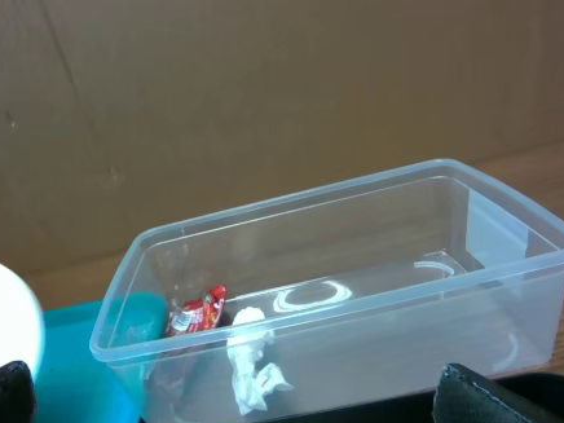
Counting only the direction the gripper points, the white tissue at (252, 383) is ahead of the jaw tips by 0.15 metres.
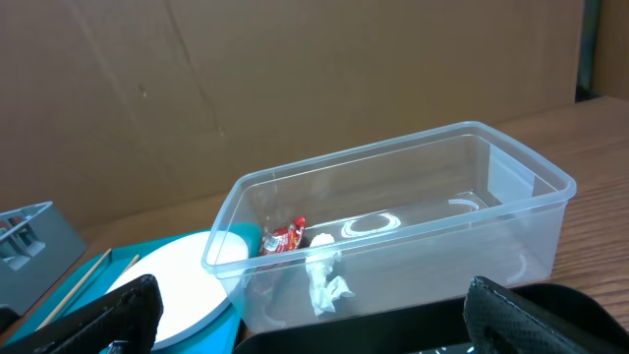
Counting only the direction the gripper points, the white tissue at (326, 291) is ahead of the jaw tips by 0.15 metres.
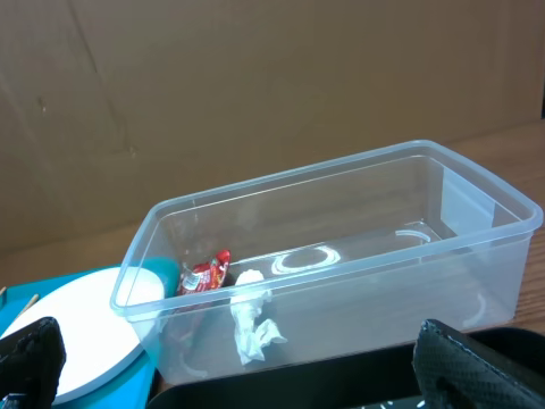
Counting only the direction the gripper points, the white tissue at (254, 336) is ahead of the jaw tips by 0.15 metres.
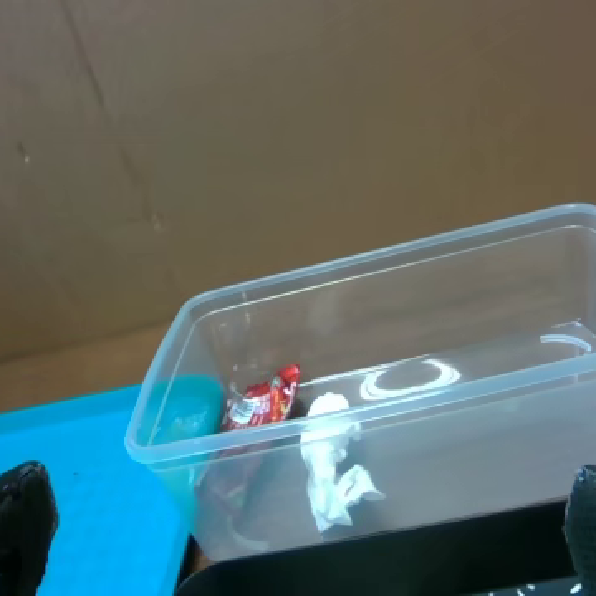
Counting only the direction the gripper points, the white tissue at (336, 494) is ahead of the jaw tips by 0.15 metres.
